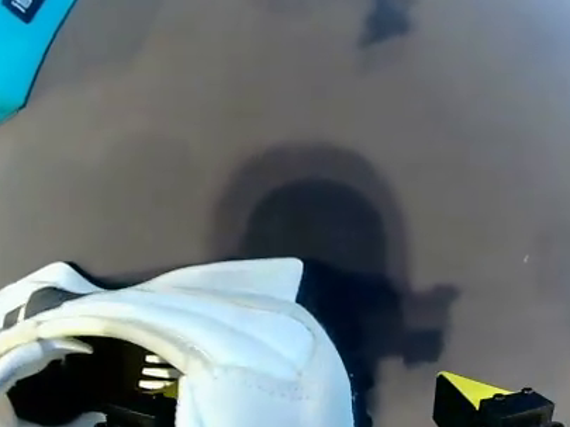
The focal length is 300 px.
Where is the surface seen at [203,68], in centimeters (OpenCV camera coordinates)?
(-5.3, -9.2, 16.7)

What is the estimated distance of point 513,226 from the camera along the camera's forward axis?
0.14 meters

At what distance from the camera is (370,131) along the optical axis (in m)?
0.15

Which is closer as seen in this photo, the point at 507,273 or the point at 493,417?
the point at 493,417

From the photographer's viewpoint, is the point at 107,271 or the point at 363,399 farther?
the point at 107,271

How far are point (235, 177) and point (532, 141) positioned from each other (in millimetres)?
187

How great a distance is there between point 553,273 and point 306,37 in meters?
0.22

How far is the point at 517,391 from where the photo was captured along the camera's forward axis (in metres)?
0.12

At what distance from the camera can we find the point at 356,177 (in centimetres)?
14.8

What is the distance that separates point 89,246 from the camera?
0.16m

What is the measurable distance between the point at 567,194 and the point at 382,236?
144 millimetres

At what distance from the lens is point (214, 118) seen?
0.526 ft

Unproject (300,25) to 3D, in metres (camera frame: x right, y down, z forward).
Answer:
(0.005, -0.123, 0.165)

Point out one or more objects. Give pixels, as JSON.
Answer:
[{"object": "white collar", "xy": [249, 401]}]

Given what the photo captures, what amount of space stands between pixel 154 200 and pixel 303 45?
0.12 meters

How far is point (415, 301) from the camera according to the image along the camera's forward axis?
136mm

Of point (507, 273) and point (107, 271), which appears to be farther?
point (107, 271)

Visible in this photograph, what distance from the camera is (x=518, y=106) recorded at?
145mm
